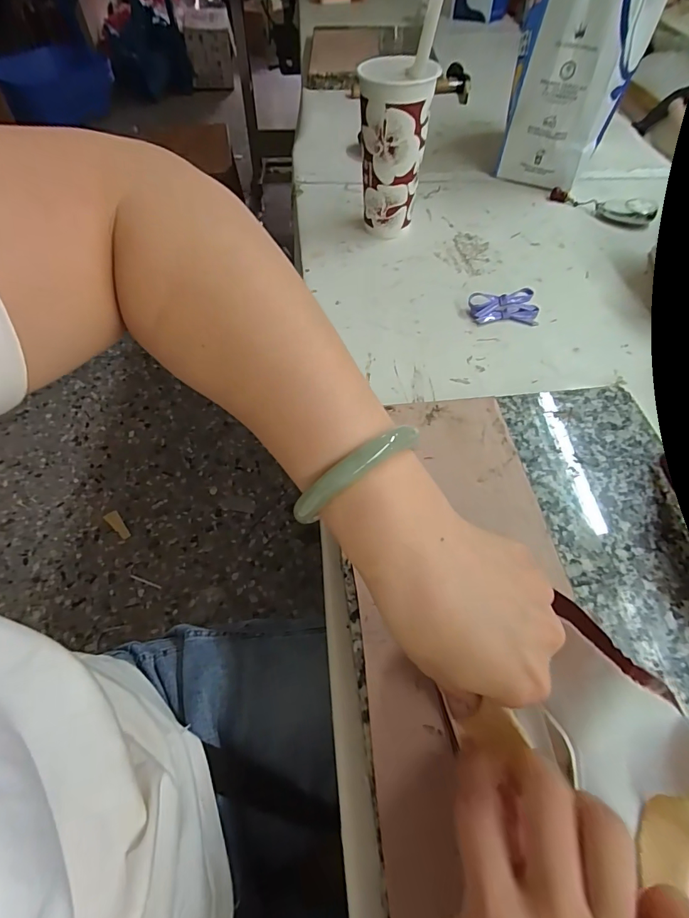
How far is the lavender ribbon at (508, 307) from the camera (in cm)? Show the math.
Opposite edges: (467, 310), (539, 310)
Physical span ≈ 8.0 cm
Span in the image = 539 − 467 = 72 px
Focal length ≈ 440 px
Distance = focal length × physical span / span in the image = 440 × 8.0 / 72 = 48.9 cm
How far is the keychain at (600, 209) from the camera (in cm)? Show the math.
Opposite edges: (548, 197), (655, 217)
Physical span ≈ 15.3 cm
Span in the image = √((655 − 548)² + (217 − 197)²) = 109 px
Distance = focal length × physical span / span in the image = 440 × 15.3 / 109 = 61.8 cm
